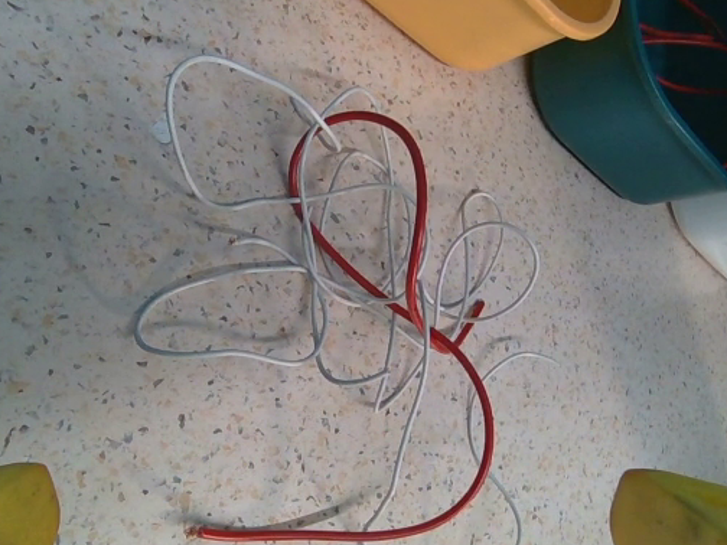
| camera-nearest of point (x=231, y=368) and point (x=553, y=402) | point (x=231, y=368) |
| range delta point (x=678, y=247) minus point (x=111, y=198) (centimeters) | 25.4 |
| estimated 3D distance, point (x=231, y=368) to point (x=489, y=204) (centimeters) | 16.3 |
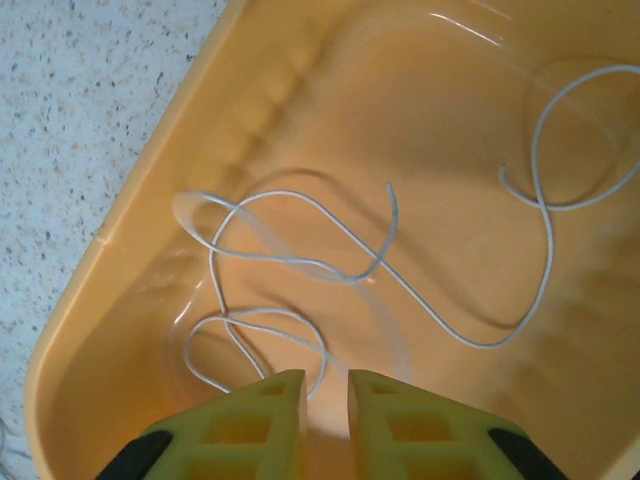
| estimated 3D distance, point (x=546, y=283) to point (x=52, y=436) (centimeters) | 19.5 |
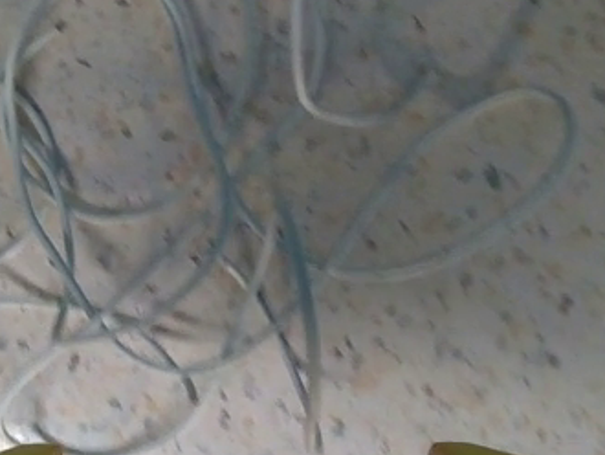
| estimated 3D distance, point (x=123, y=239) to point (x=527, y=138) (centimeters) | 8.6 |
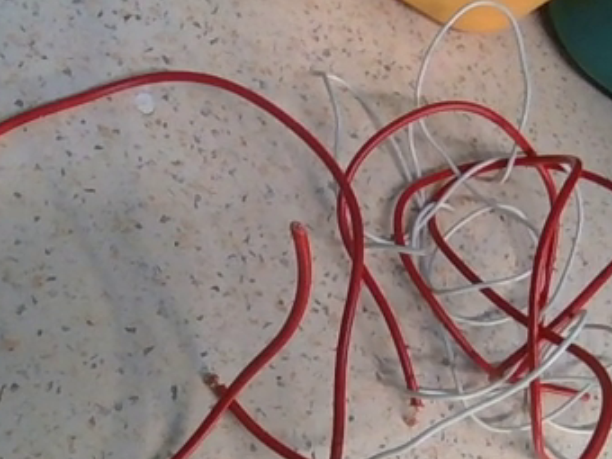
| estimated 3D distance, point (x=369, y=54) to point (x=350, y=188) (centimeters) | 7.8 |
